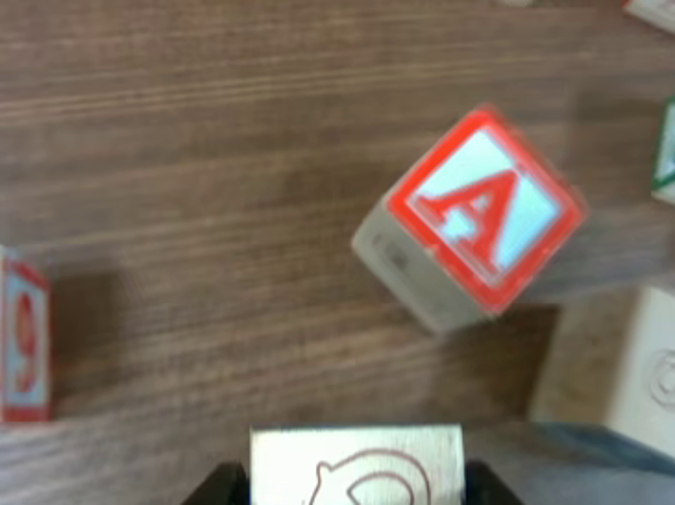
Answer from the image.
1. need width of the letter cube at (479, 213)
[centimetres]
2.9 centimetres
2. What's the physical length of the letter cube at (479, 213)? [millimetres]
41 millimetres
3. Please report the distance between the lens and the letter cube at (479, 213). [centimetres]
10.7 centimetres
